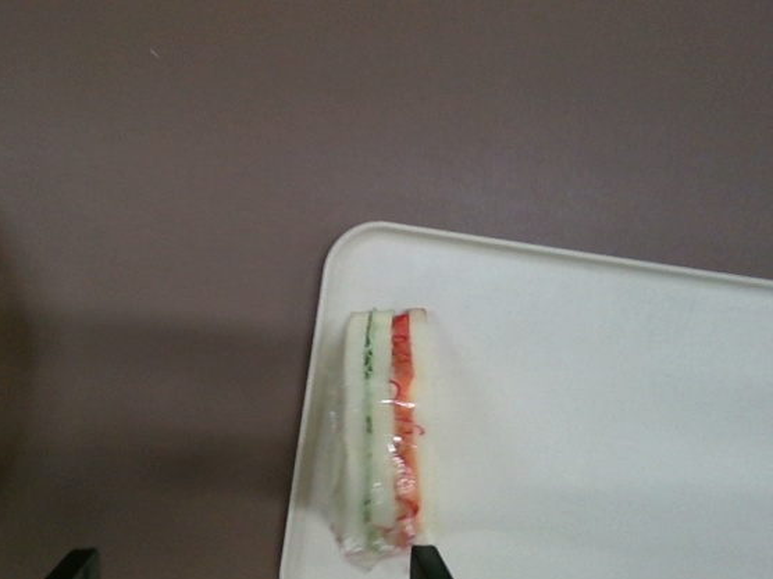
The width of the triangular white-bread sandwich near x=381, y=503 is five centimetres.
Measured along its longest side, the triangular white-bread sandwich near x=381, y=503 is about fourteen centimetres.
